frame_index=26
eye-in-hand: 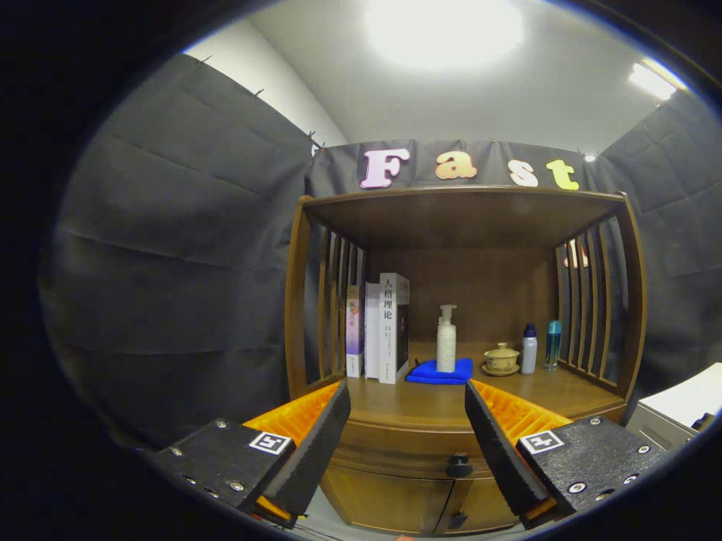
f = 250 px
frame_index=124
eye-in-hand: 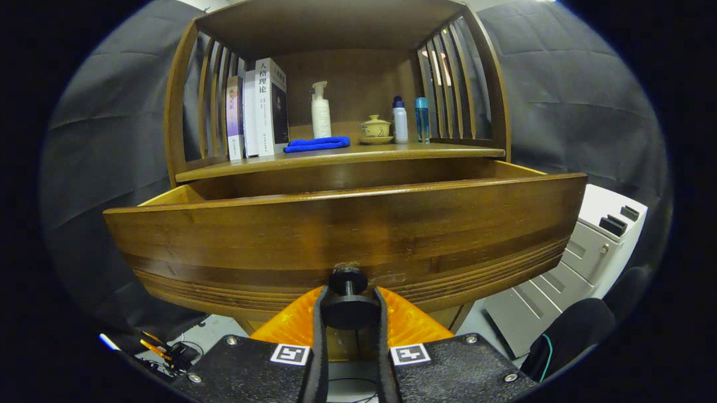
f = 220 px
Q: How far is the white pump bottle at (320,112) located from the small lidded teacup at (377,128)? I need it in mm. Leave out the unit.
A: 141
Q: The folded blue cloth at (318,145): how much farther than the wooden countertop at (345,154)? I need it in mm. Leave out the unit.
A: 173
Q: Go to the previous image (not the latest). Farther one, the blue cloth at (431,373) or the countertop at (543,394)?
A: blue cloth
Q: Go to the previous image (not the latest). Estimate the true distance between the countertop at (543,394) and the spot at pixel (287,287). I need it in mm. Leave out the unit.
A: 482
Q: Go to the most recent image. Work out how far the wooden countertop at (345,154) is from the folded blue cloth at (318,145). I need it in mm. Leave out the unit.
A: 199
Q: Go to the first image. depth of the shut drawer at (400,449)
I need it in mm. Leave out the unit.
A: 261
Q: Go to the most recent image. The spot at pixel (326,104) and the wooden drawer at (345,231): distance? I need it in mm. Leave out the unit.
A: 434
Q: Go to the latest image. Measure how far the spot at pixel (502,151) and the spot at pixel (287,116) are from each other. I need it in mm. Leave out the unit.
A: 540
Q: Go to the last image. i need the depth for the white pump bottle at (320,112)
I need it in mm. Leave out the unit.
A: 464
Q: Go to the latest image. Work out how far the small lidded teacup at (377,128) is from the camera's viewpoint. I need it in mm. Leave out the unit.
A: 480
